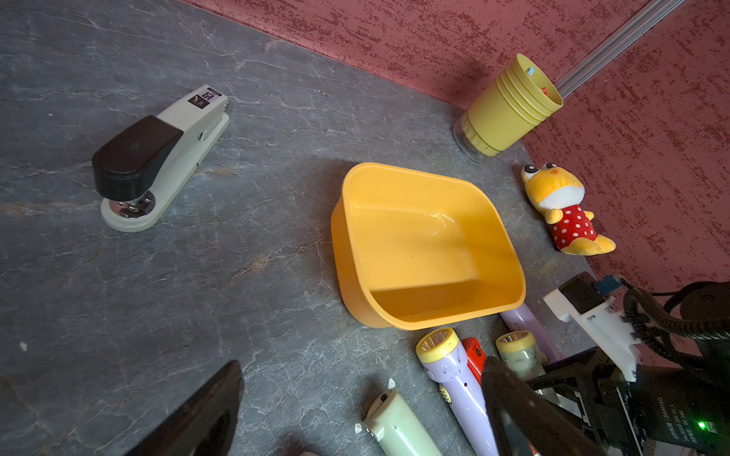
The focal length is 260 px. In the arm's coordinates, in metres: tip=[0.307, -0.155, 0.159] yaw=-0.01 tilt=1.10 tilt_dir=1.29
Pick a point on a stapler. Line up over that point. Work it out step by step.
Stapler: pixel (145, 163)
Where the gripper would land: (275, 386)
Offset right in the picture ≈ -0.122 m
Offset up in the picture ≈ 0.120 m
Picture right, in the arm's axes = (cos(yaw), sin(yaw)) = (cos(-0.01), sin(-0.01)) = (1.000, -0.010)
Picture up, in the arm's axes = (-sin(yaw), cos(yaw)) = (0.010, 1.000)
Move = offset right · picture right + offset up · picture up = -0.122 · (1.000, -0.010) + 0.120 · (0.010, 1.000) = (-0.121, 0.121) m
Target = tip + move = (0.307, -0.155) + (-0.121, 0.121) = (0.186, -0.034) m
Distance to move = √((-0.121)² + 0.121²) = 0.171 m
Lined up before the move (within 0.02 m)? 0.171 ≥ 0.02, so no
